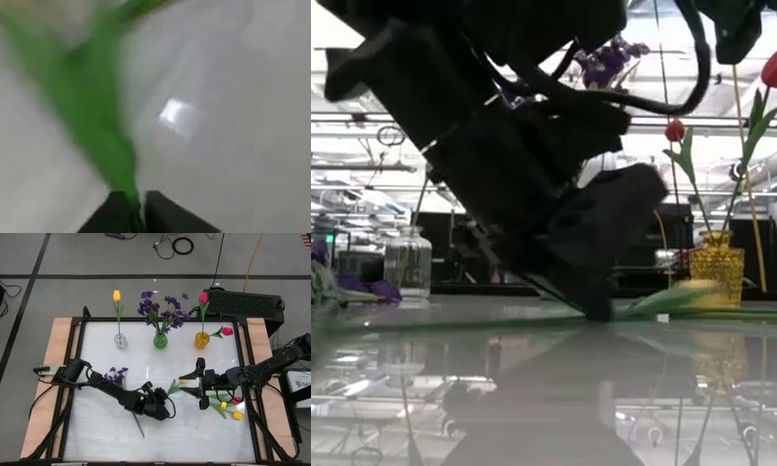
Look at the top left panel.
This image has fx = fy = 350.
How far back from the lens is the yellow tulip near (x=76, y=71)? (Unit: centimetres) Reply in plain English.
The yellow tulip near (x=76, y=71) sits 13.7 centimeters from the camera.
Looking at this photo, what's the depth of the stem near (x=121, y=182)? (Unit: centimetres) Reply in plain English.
From where the picture was taken, the stem near (x=121, y=182) is about 11.5 centimeters away.
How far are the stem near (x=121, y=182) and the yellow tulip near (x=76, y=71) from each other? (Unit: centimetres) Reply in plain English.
The distance separating the stem near (x=121, y=182) and the yellow tulip near (x=76, y=71) is roughly 4.9 centimeters.
